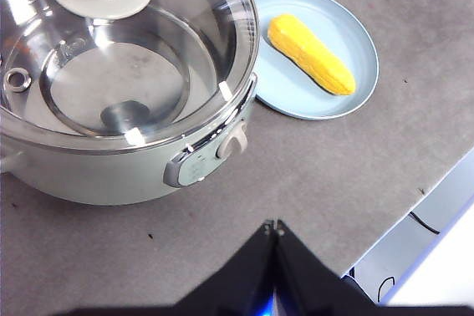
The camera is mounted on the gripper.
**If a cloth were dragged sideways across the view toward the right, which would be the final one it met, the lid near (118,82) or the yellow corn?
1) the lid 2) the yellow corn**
2) the yellow corn

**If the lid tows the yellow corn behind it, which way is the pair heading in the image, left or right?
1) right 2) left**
2) left

